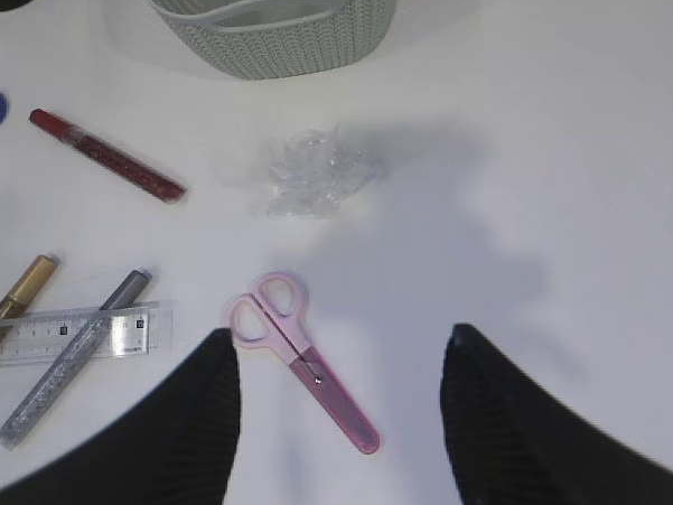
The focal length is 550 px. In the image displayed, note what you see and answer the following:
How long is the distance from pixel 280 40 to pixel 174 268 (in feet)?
0.53

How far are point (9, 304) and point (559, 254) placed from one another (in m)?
0.35

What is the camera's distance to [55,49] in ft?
1.37

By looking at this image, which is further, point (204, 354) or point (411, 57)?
point (411, 57)

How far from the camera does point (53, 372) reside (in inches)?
13.77

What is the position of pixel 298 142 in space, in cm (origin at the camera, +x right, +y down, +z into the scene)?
(-2.6, -7.6, 37.5)

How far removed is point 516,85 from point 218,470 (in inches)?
13.12

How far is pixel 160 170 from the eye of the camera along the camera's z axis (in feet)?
1.26

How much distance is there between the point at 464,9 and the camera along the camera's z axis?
1.252 ft

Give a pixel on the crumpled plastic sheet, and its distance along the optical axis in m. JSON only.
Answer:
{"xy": [312, 175], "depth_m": 0.368}

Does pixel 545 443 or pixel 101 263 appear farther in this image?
pixel 101 263

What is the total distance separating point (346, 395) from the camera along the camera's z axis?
33.2cm

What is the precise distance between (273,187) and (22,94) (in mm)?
211

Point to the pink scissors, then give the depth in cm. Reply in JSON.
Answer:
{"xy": [306, 366], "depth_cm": 33.7}

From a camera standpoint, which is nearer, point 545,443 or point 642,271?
point 545,443

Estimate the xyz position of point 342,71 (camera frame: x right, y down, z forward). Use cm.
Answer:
(0.4, -12.8, 38.3)

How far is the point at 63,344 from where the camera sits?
0.35 meters

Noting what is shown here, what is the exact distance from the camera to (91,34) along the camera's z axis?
0.42 metres

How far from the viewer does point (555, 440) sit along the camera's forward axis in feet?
0.25
